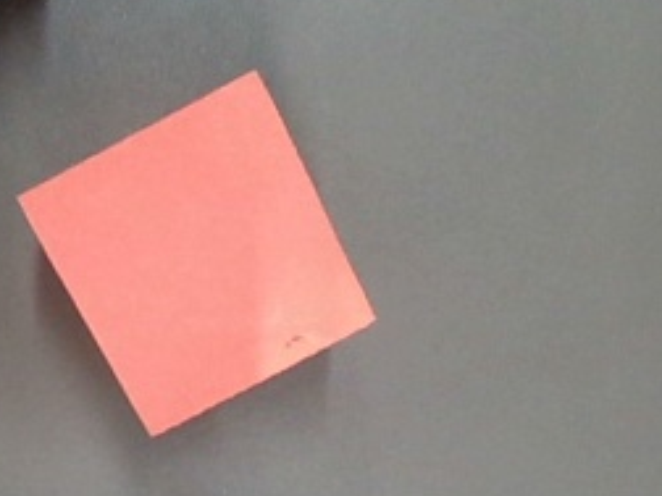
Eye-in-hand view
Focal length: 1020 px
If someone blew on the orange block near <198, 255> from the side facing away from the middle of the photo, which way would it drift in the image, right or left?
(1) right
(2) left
1

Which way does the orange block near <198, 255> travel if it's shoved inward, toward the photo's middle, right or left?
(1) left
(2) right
2

